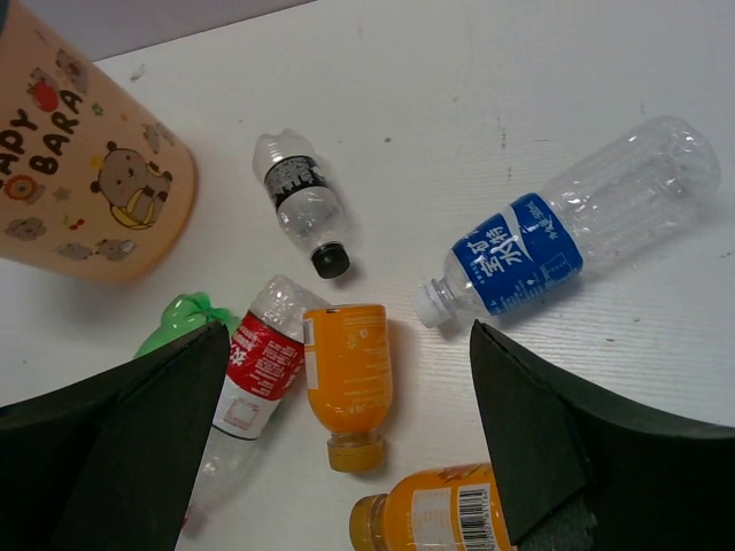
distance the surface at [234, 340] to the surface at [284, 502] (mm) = 139
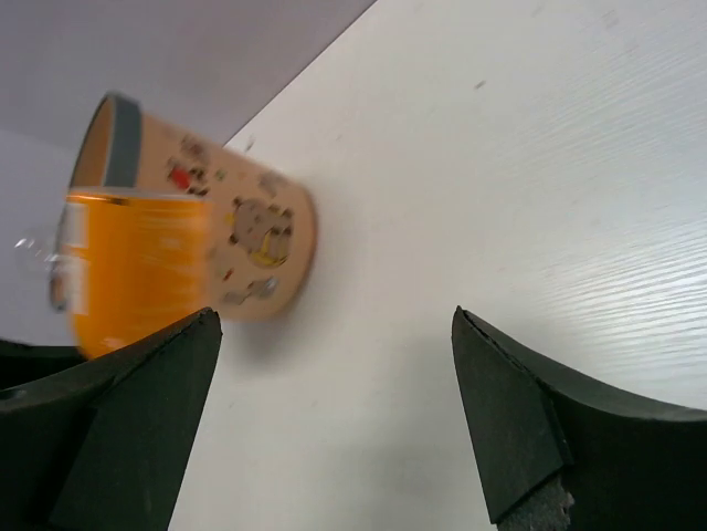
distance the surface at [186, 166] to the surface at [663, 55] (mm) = 416
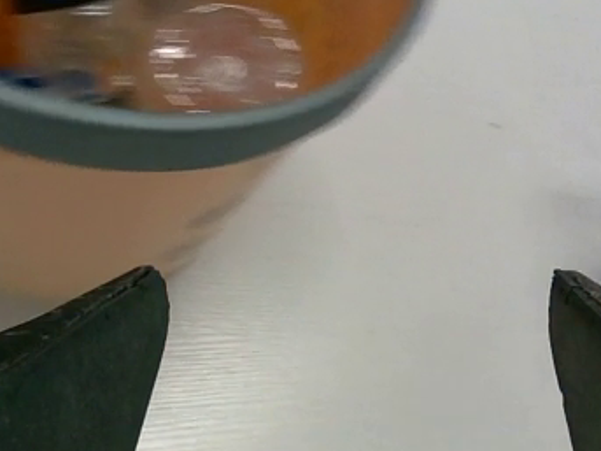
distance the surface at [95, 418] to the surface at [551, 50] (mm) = 646
